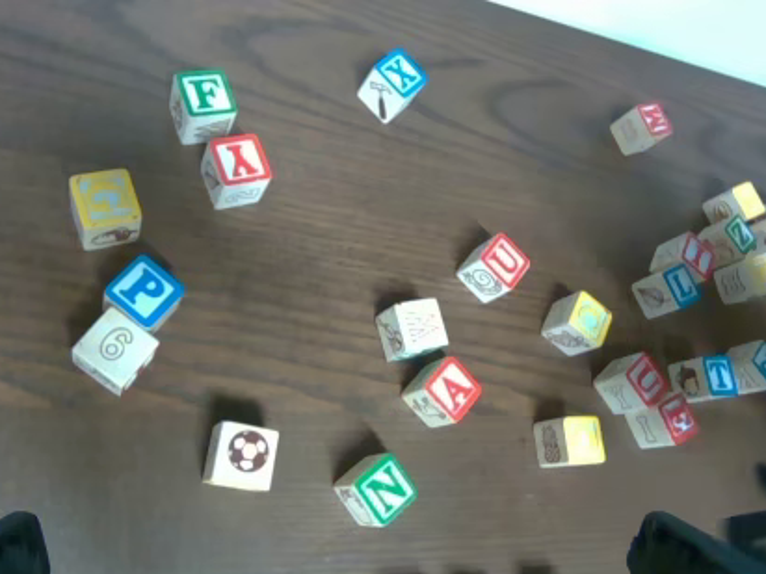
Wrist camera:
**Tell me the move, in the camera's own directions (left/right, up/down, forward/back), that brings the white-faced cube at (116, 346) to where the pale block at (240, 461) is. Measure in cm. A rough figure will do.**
6 centimetres right, 6 centimetres down, 1 centimetre forward

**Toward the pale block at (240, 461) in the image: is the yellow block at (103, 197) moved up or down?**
down

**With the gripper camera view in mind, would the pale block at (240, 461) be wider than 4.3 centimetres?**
no

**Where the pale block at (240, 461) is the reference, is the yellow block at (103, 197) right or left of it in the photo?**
left

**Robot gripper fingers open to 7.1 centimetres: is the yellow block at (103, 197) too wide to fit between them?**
no

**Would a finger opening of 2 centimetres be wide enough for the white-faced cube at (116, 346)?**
no

